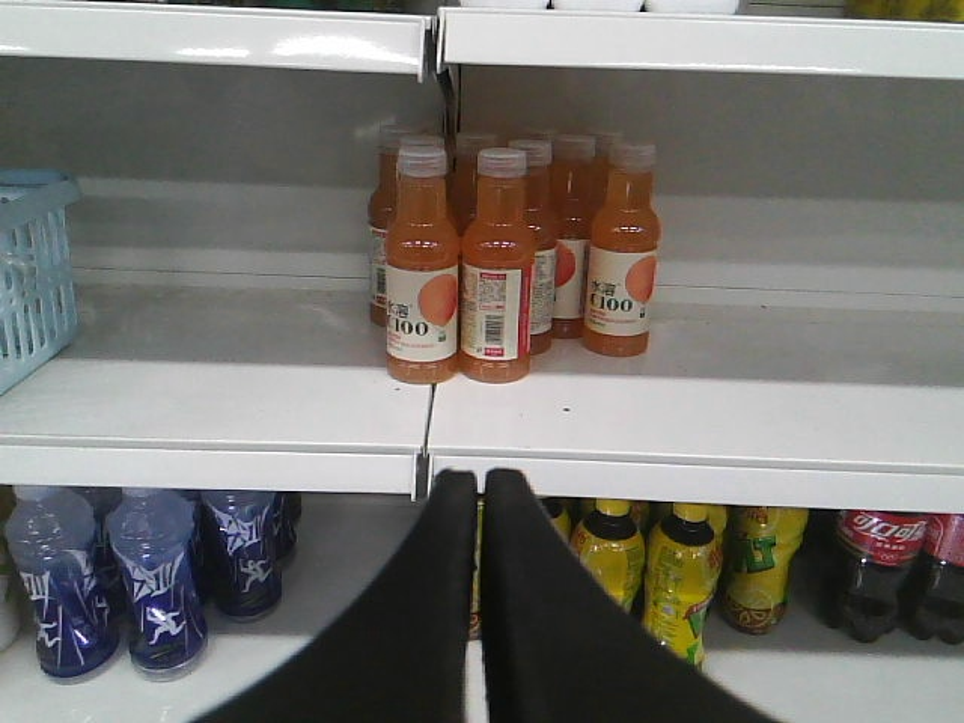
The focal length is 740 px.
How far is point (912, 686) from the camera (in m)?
0.729
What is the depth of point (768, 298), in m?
0.852
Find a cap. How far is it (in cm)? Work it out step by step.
Location: (497, 161)
Endpoints: (478, 162), (524, 162)
Apparent size = 524 − 478 = 46 px
Physical size ≈ 3.7 cm
Depth = focal length × physical size / apparent size = 740 × 3.7 / 46 = 59.5 cm
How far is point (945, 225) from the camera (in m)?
0.820
